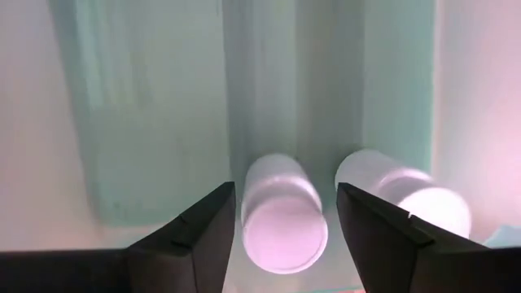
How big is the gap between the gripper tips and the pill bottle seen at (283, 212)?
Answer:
0.016 meters
